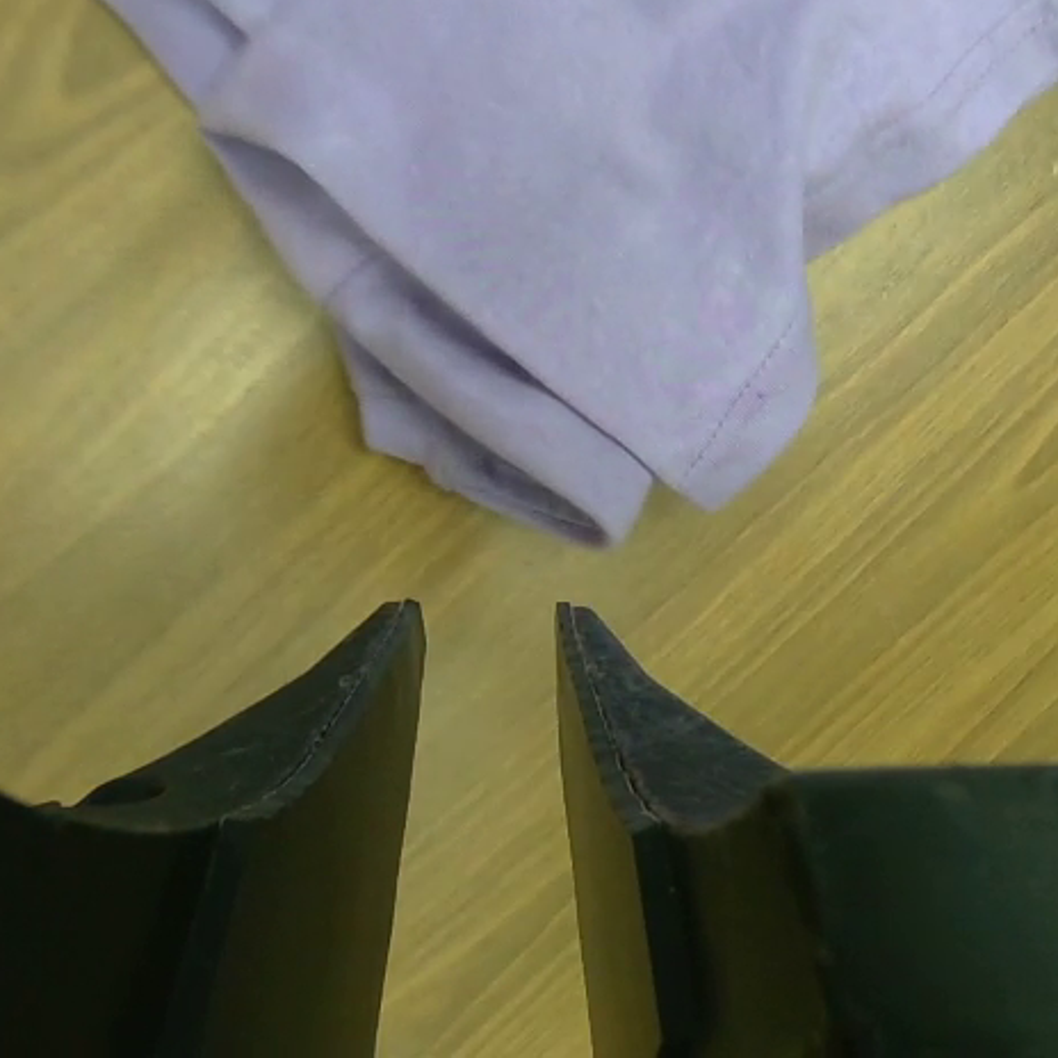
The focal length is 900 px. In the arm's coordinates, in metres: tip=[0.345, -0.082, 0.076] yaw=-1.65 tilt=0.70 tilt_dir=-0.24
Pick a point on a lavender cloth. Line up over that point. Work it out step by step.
Lavender cloth: at (552, 185)
Spot straight below the gripper: (463, 542)
Offset right in the picture: about 0.017 m
Offset up in the picture: about 0.076 m
Picture right, in the arm's axes = (cos(yaw), sin(yaw)) = (cos(-1.65), sin(-1.65)) = (-0.079, -0.997)
Picture up, in the arm's axes = (-sin(yaw), cos(yaw)) = (0.997, -0.079)
Move = offset right * picture right + offset up * picture up = 0.017 * (-0.079, -0.997) + 0.076 * (0.997, -0.079) = (0.074, -0.023) m
Goal = tip + move = (0.345, -0.082) + (0.074, -0.023) = (0.419, -0.105) m
Length of the move = sqrt(0.074^2 + (-0.023)^2) = 0.077 m
Lined up to begin with (within 0.02 m)? 0.077 >= 0.02, so no
